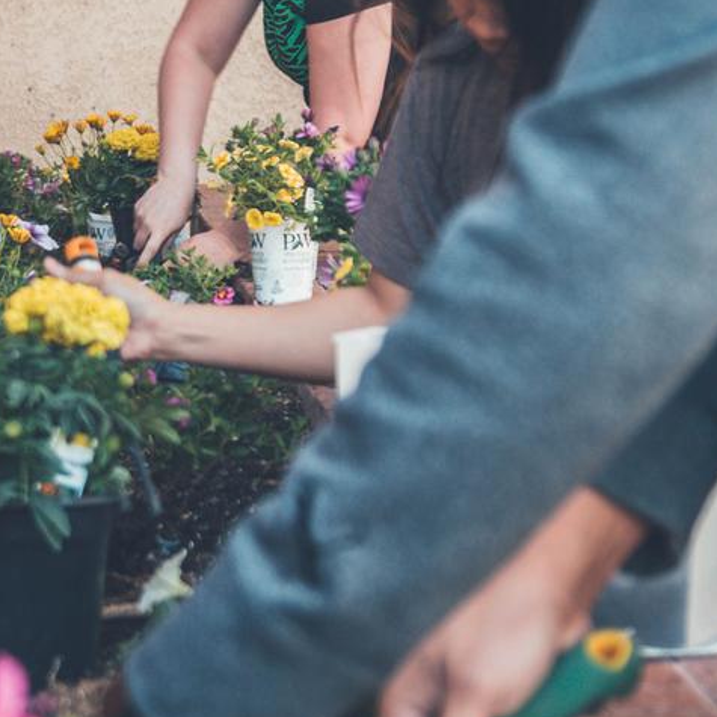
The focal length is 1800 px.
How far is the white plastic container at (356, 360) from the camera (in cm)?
200.4
